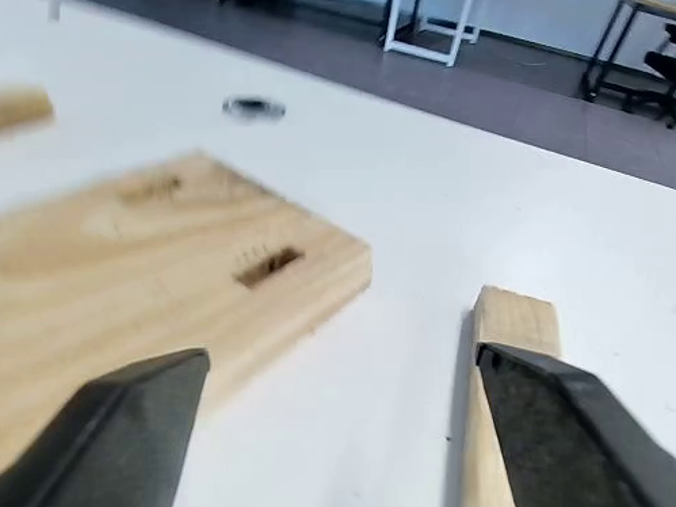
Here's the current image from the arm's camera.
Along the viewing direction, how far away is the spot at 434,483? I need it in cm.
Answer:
14.4cm.
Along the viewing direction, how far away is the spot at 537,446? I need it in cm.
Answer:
6.8cm.
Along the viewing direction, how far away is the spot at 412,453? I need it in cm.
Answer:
15.3cm.
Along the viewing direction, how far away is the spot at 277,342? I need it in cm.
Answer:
18.0cm.
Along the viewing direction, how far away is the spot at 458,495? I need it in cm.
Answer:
14.2cm.
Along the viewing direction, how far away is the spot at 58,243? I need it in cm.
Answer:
20.5cm.
